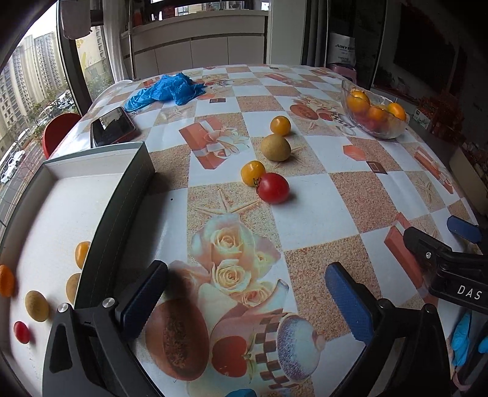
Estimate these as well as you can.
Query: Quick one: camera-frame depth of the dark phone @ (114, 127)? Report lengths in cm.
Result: around 21.8 centimeters
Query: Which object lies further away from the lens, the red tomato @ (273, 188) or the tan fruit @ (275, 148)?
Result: the tan fruit
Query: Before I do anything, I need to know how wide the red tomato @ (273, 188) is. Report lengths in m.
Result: around 0.023 meters
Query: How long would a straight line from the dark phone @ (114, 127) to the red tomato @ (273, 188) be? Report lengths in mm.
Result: around 263 millimeters
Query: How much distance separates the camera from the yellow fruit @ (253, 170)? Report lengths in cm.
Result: around 14.2 centimeters
